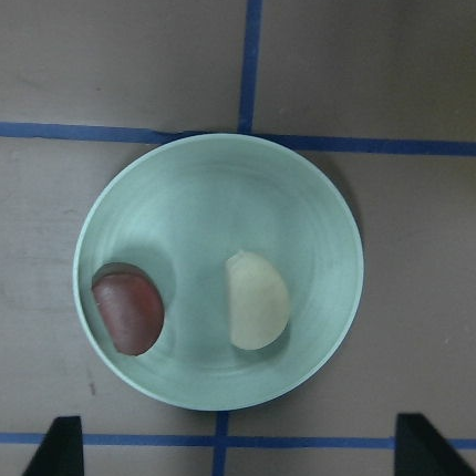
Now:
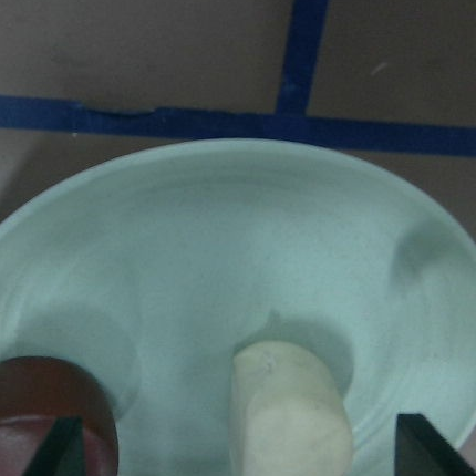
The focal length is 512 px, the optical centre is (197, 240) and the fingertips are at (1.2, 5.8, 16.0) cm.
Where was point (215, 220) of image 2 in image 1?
[212, 185]
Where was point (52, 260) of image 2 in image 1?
[133, 206]
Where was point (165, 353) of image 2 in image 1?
[189, 265]
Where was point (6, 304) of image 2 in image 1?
[109, 231]
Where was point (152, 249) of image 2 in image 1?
[181, 202]
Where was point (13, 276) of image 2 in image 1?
[115, 213]
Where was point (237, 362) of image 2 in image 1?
[226, 263]
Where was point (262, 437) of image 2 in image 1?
[238, 286]
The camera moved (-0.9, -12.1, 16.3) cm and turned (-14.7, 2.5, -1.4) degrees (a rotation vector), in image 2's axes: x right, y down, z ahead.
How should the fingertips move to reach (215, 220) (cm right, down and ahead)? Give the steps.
Match in image 1: (212, 185)
Lens distortion: small
Corrected for the turn = (212, 185) rotated by (14.7, -2.5, 1.4) degrees = (193, 45)
Disparity in y = 45 - 220 = -175 px
Pixels from centre = 45 - 240 = -195 px
Depth = (focal length · move down - pixels from centre · move ahead) / disparity = (512 · (-12.1) - (-195) · 16.3) / (-175) = (-6195.2 - (-3178.5)) / (-175) = -3016.7 / (-175) = 17.2 cm
Right of the camera = (x - centre x) · depth / focal length = (215 - 197) · 17.2 / 512 = 0.6 cm
Down from the camera = (y - centre y) · depth / focal length = (220 - 240) · 17.2 / 512 = -0.7 cm
From the fingertips = (right, down, depth) - fingertips = (0.6, -0.7, 17.2) - (1.2, 5.8, 16.0) = (-0.6, -6.5, 1.2) cm
Between the fingers? no
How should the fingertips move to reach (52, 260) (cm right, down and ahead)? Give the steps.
Match in image 1: (133, 206)
Lens distortion: small
Corrected for the turn = (133, 206) rotated by (14.7, -2.5, 1.4) degrees = (109, 66)
Disparity in y = 66 - 260 = -194 px
Pixels from centre = 66 - 240 = -174 px
Depth = (focal length · move down - pixels from centre · move ahead) / disparity = (512 · (-12.1) - (-174) · 16.3) / (-194) = (-6195.2 - (-2836.2)) / (-194) = -3359 / (-194) = 17.3 cm
Right of the camera = (x - centre x) · depth / focal length = (52 - 197) · 17.3 / 512 = -4.9 cm
Down from the camera = (y - centre y) · depth / focal length = (260 - 240) · 17.3 / 512 = 0.7 cm
From the fingertips = (right, down, depth) - fingertips = (-4.9, 0.7, 17.3) - (1.2, 5.8, 16.0) = (-6.1, -5.1, 1.3) cm
Between the fingers? no
